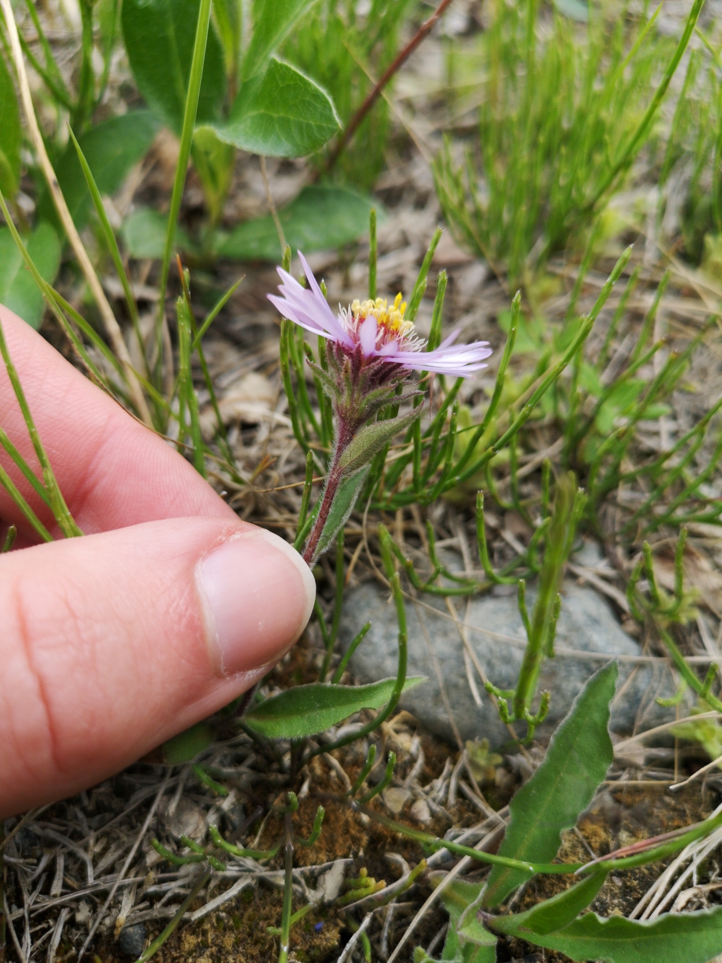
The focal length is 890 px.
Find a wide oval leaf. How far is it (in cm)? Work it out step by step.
Position in the image: (318, 708)
Edges: (247, 723), (425, 681)
Span in pixels = √((425 − 247)² + (723 − 681)²) = 183 px
Actual span ≈ 2.4 cm
Depth = focal length × actual span ÷ span in pixels = 890 × 2.4 ÷ 183 = 11.7 cm
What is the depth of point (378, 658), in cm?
13.9
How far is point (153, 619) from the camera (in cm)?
10.5
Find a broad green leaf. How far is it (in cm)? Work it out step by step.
Position in the image: (558, 784)
Edges: (495, 905), (616, 666)
Span in pixels = √((616 − 495)² + (905 − 666)²) = 268 px
Actual span ≈ 3.5 cm
Depth = focal length × actual span ÷ span in pixels = 890 × 3.5 ÷ 268 = 11.6 cm
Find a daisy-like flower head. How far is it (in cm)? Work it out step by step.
Position in the image: (374, 330)
Edges: (269, 296), (484, 367)
Span in pixels = √((484 − 269)² + (367 − 296)²) = 226 px
Actual span ≈ 2.8 cm
Depth = focal length × actual span ÷ span in pixels = 890 × 2.8 ÷ 226 = 11.0 cm
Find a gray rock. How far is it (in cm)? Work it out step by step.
Position in the image: (500, 659)
Edges: (339, 636), (671, 680)
Span in pixels = √((671 − 339)² + (680 − 636)²) = 335 px
Actual span ≈ 5.3 cm
Depth = focal length × actual span ÷ span in pixels = 890 × 5.3 ÷ 335 = 14.1 cm
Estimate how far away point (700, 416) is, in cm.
17.2
